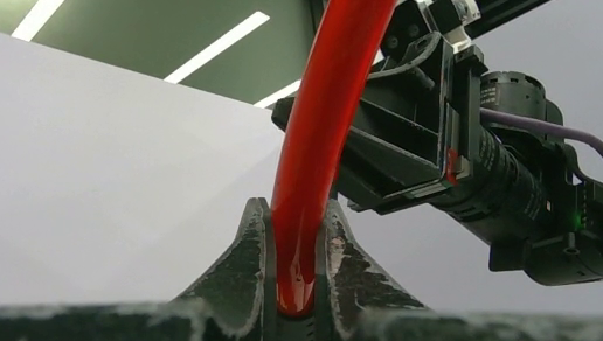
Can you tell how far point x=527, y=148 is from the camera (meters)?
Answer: 0.342 m
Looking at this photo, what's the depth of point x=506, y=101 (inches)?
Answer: 13.5 in
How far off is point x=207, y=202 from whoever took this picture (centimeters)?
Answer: 101.8 cm
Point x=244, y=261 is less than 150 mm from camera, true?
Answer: Yes
